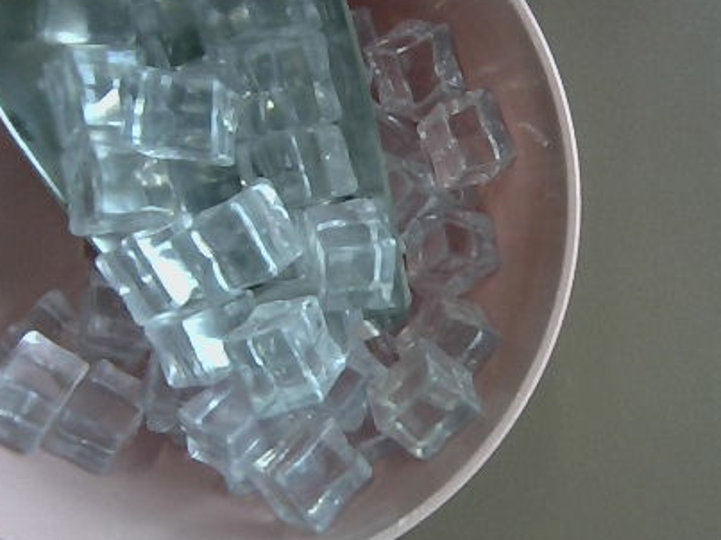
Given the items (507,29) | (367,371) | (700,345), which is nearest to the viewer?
(507,29)

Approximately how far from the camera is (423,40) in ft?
0.824

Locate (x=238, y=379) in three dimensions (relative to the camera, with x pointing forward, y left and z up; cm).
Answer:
(22.4, 3.2, -2.9)

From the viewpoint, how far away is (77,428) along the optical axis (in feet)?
0.838

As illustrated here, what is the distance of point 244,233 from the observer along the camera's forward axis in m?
0.214

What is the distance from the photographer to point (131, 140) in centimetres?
22.1

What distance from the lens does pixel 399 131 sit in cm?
25.5

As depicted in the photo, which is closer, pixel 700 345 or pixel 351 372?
pixel 351 372

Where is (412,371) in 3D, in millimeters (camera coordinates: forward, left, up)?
(232, -15, -28)

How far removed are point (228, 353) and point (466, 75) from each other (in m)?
0.111

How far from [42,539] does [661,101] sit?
0.243 m

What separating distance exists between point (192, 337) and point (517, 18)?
0.118 meters

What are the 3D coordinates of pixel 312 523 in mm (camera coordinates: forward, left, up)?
(230, 13, -69)

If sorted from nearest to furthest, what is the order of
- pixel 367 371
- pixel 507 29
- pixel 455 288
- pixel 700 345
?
pixel 507 29 < pixel 367 371 < pixel 455 288 < pixel 700 345

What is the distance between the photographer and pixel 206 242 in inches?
8.65

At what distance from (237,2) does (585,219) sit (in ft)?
0.485

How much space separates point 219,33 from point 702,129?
6.98 inches

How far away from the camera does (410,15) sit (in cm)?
25.6

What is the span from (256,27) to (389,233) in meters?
0.064

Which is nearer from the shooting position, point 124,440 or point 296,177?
point 296,177

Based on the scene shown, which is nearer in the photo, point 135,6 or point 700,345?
point 135,6

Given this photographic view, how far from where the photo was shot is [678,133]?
29.4 centimetres

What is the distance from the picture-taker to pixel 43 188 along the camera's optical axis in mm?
291
